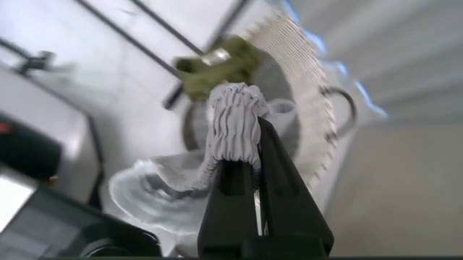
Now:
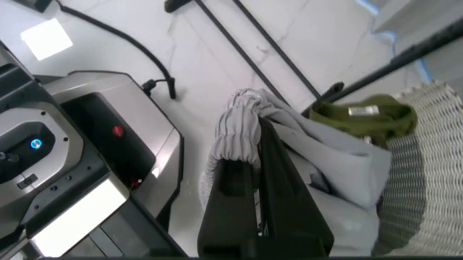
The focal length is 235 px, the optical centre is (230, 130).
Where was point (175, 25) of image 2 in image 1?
out of view
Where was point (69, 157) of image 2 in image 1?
out of view
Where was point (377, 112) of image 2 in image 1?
[227, 54]
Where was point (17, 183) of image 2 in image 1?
out of view
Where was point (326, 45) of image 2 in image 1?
out of view
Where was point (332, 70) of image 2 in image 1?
[209, 24]
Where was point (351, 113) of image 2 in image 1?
[208, 62]
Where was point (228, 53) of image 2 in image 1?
[86, 22]
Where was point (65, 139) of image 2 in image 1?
out of view
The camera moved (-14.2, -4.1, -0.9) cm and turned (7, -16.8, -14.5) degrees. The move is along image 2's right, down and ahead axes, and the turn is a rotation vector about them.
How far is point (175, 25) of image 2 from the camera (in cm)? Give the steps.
Same point in image 1: out of view, so can't triangulate
Depth by eye ~ 98.3 cm
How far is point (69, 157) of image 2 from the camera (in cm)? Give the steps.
Same point in image 1: out of view, so can't triangulate
Depth by eye ~ 37.8 cm
